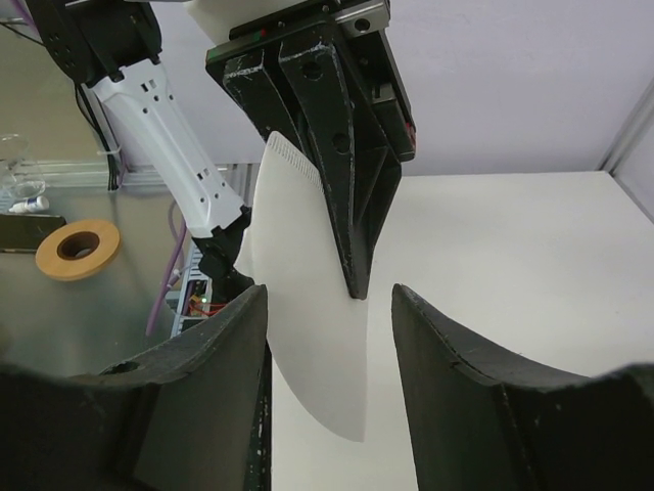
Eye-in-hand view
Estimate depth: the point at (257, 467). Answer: 44.1 centimeters
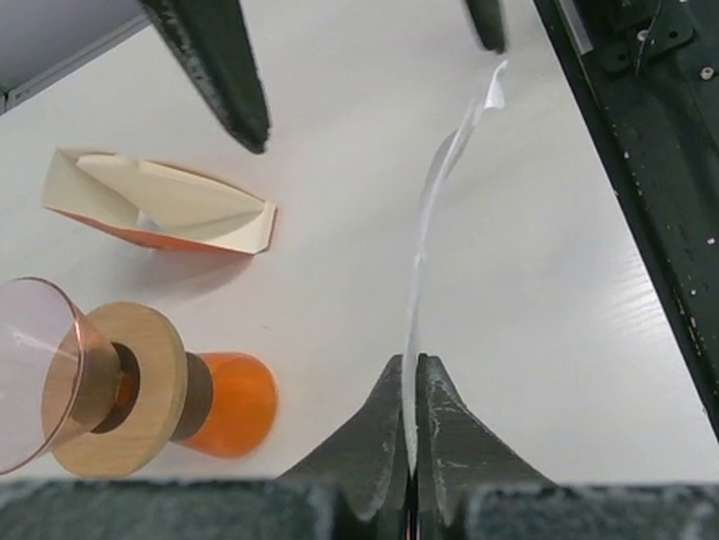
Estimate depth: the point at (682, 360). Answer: 40.3 centimeters
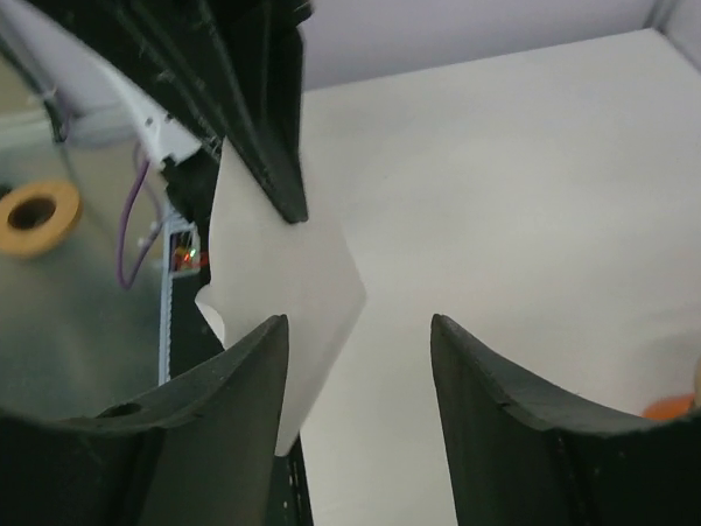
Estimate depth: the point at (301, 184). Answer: 18.5 centimeters
